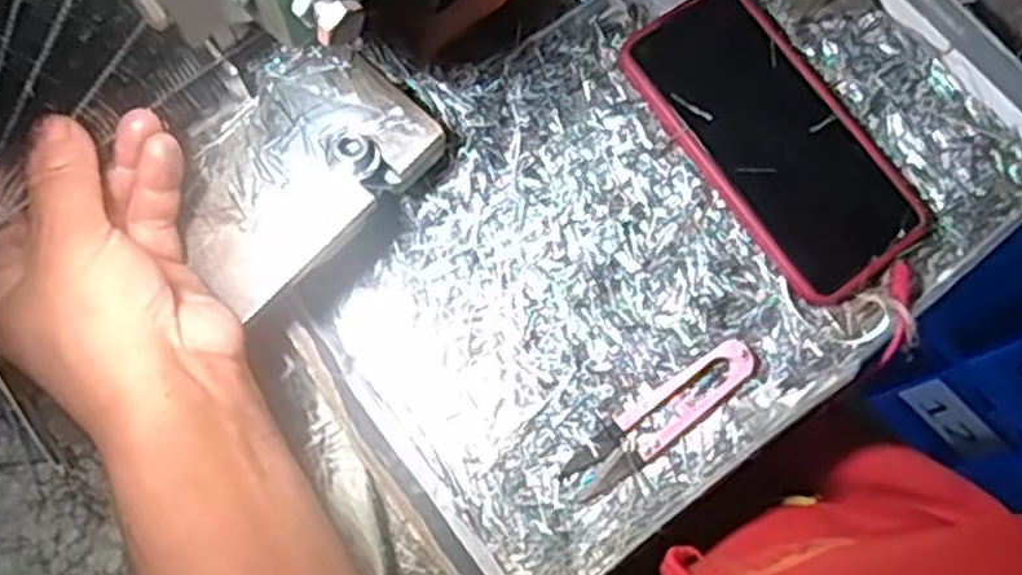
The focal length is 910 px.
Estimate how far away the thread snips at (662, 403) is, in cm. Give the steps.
Endpoints: (573, 492), (751, 348)
Physical span ~ 10.2 cm
Span in pixels = sqrt((751 - 573)**2 + (492 - 348)**2) = 229 px
Distance from the camera = focal length * physical span / span in pixels = 910 * 10.2 / 229 = 40.5 cm
